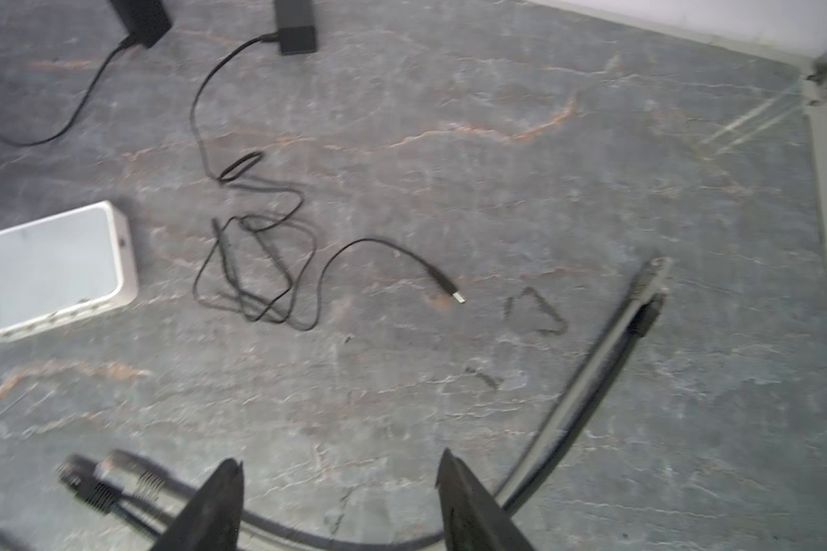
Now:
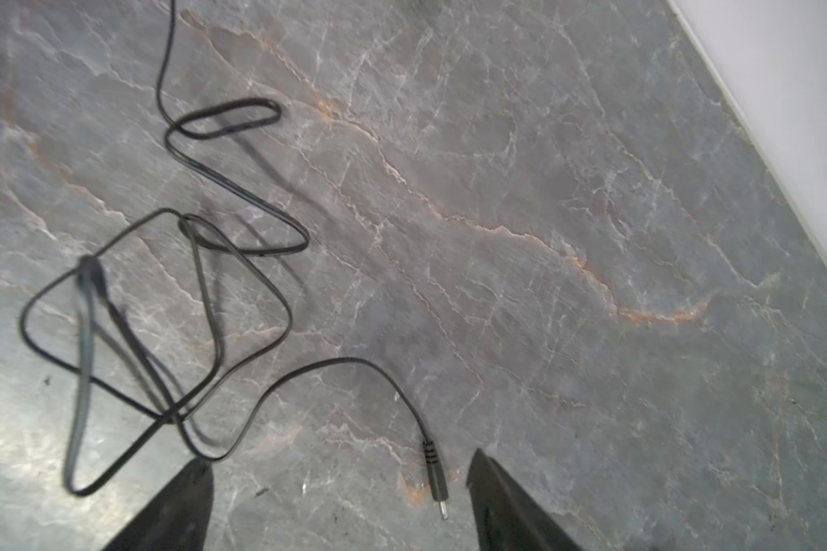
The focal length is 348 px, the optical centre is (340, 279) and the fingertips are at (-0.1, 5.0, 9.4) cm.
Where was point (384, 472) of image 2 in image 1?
[413, 298]
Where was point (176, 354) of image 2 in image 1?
[268, 289]
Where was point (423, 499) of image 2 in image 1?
[447, 303]
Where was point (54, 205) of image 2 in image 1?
[184, 250]
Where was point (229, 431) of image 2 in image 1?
[313, 315]
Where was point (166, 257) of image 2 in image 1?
[243, 246]
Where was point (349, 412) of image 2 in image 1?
[374, 275]
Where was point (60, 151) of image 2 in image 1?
[177, 227]
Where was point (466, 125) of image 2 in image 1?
[357, 103]
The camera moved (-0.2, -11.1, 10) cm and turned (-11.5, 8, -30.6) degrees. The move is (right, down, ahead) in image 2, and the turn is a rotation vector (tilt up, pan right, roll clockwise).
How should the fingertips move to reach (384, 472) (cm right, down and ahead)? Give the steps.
In image 1: (413, 298)
Lens distortion: small
Corrected for the turn = (413, 298) rotated by (11.5, -8, 30.6) degrees = (364, 253)
Parallax in y = 253 - 472 = -219 px
Pixels from centre = 253 - 279 = -26 px
Depth = (focal length * move down - pixels from centre * move ahead) / parallax = (348 * (-11.1) - (-26) * 10) / (-219) = (-3862.8 - (-260)) / (-219) = -3602.8 / (-219) = 16.5 cm
Right of the camera ≈ 2.1 cm
Down from the camera ≈ 8.6 cm
Offset = (right, down, depth) - fingertips = (2.1, 8.6, 16.5) - (-0.1, 5.0, 9.4) = (2.2, 3.6, 7.1) cm
Between the fingers? no
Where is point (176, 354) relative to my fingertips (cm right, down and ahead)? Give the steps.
In image 1: (268, 289)
Lens distortion: small
Corrected for the turn = (268, 289) rotated by (11.5, -8, 30.6) degrees = (239, 167)
Parallax in y = 167 - 354 = -187 px
Pixels from centre = 167 - 279 = -112 px
Depth = (focal length * move down - pixels from centre * move ahead) / parallax = (348 * (-11.1) - (-112) * 10) / (-187) = (-3862.8 - (-1120)) / (-187) = -2742.8 / (-187) = 14.7 cm
Right of the camera ≈ -7.0 cm
Down from the camera ≈ 3.0 cm
Offset = (right, down, depth) - fingertips = (-7.0, 3.0, 14.7) - (-0.1, 5.0, 9.4) = (-6.9, -2.0, 5.3) cm
Between the fingers? no
